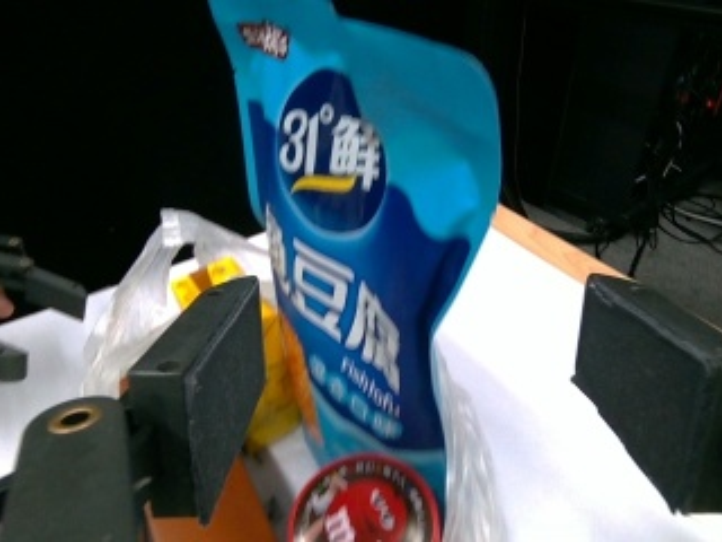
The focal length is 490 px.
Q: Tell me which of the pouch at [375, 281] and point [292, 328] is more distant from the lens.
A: I think point [292, 328].
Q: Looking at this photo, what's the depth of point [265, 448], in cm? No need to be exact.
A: Depth: 32 cm.
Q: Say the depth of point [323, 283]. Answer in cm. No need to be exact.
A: I'd estimate 22 cm.
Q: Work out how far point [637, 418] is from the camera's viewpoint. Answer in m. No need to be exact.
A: I'd say 0.08 m.
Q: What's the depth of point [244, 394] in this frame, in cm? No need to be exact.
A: Depth: 9 cm.
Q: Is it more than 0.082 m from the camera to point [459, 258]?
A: yep
